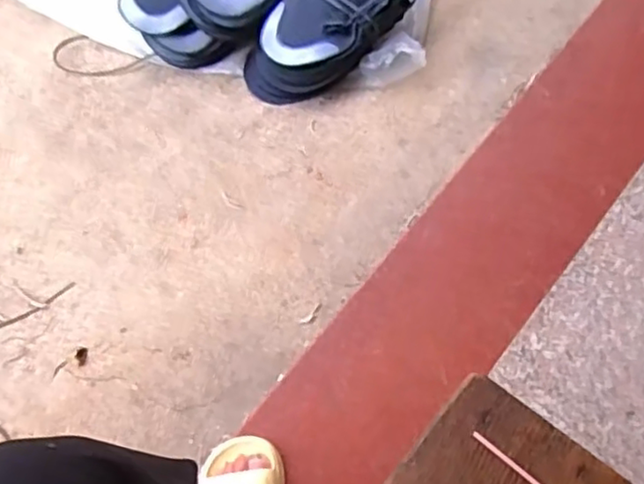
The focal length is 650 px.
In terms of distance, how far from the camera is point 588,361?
2.840 feet

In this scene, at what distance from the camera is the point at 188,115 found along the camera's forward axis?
3.723 feet

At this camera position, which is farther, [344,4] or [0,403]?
[344,4]

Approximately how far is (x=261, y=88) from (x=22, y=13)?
0.457 metres

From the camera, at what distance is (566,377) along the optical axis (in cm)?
85.5

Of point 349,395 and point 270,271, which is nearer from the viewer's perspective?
point 349,395

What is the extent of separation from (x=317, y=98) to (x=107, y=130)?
341mm

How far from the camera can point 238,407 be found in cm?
86.3

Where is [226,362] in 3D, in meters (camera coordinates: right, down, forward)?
(-0.128, 0.173, 0.900)

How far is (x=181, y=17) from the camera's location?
1.111m

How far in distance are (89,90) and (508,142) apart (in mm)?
689

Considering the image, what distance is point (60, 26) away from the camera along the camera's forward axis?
1.244 m

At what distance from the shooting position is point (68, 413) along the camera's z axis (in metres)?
0.888

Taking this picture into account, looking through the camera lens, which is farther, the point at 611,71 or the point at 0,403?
the point at 611,71

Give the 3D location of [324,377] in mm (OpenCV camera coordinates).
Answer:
(6, 187, 862)

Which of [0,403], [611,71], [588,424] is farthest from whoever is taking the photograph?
[611,71]

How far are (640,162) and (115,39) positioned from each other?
2.919 ft

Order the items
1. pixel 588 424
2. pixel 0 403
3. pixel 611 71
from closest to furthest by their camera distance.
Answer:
1. pixel 588 424
2. pixel 0 403
3. pixel 611 71

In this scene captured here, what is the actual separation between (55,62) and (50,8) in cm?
11.0

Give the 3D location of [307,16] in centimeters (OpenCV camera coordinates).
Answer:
(-1.5, -32.8, 107.7)

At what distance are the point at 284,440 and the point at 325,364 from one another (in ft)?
0.377

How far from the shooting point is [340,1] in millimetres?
1078

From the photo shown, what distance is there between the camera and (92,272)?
1.000 metres
